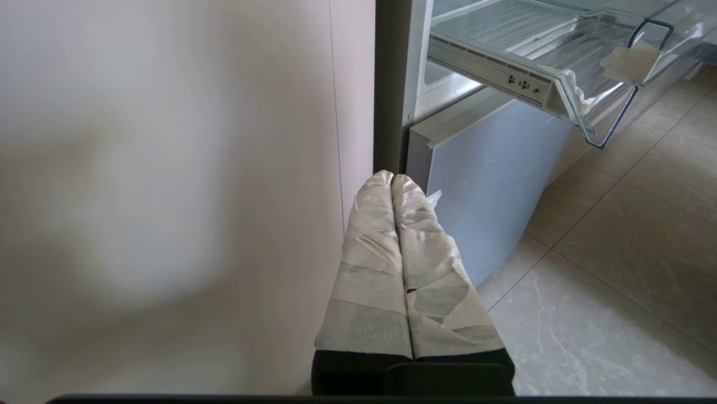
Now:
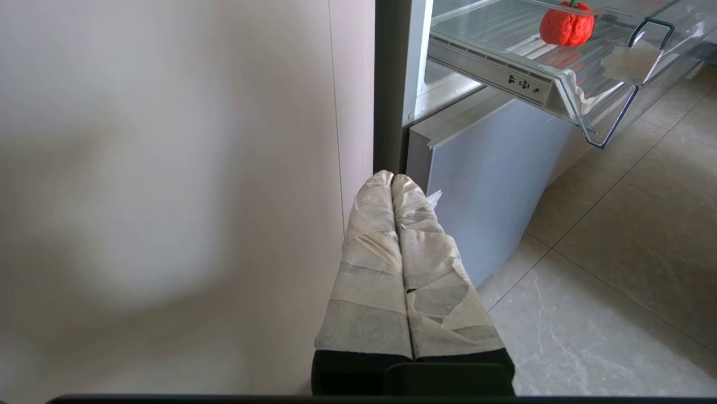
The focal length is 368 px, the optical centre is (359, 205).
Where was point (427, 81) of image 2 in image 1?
[427, 81]
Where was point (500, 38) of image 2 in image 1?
[500, 39]
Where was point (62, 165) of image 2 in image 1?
[63, 164]
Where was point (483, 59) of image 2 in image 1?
[483, 59]
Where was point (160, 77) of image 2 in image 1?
[161, 76]
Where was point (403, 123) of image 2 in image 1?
[403, 123]
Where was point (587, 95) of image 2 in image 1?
[586, 96]
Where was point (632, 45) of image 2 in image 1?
[631, 45]
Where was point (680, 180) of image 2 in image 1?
[679, 180]
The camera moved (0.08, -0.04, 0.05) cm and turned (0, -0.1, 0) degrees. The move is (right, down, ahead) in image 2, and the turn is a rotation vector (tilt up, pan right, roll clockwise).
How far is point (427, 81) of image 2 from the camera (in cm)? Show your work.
In image 1: (427, 81)
Lens distortion: small
With the camera's turn undone = (427, 81) rotated by (0, 0.1, 0) degrees = (428, 81)
Disparity in x = 428 − 427 = 1 px, too small to triangulate
Depth by eye ≈ 54.5 cm
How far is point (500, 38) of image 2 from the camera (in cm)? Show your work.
In image 1: (500, 39)
Lens distortion: small
With the camera's turn undone = (500, 39) rotated by (0, 0.1, 0) degrees = (501, 39)
Disparity in x = 501 − 500 = 1 px, too small to triangulate
Depth by eye ≈ 63.0 cm
